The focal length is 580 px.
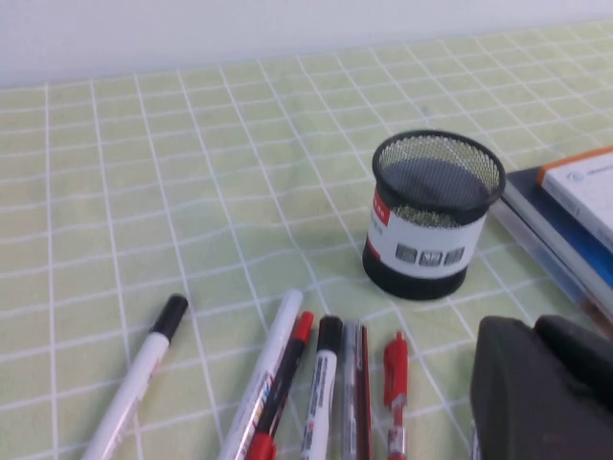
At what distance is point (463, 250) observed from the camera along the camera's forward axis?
0.410 meters

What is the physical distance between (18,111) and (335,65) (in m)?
0.358

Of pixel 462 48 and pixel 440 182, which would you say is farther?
pixel 462 48

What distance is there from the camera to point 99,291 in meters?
0.440

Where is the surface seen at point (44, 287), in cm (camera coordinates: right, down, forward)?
(-19.4, 3.7, 44.3)

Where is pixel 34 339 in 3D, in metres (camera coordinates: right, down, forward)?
(-0.185, 0.071, 0.408)

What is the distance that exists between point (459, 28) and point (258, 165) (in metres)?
0.408

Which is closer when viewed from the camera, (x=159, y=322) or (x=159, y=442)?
(x=159, y=442)

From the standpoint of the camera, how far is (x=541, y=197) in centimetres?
47.9

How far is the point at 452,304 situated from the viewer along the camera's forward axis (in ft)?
1.448

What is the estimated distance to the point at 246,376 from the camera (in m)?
0.391

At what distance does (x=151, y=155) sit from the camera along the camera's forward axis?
1.851 feet

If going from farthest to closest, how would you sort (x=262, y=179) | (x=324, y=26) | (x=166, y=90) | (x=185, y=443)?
(x=324, y=26) > (x=166, y=90) > (x=262, y=179) > (x=185, y=443)

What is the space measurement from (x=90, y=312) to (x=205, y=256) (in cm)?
9.6

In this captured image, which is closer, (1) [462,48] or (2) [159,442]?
(2) [159,442]

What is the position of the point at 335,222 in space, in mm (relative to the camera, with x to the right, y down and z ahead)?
(31, -13, 503)

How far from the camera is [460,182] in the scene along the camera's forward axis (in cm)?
44.2

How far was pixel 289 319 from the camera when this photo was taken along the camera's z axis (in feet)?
1.354

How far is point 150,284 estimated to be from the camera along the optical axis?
447mm

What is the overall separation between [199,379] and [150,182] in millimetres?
219

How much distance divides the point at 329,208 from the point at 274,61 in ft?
0.902

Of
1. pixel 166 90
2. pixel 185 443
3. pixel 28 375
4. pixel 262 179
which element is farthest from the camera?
pixel 166 90

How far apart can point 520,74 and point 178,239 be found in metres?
0.477
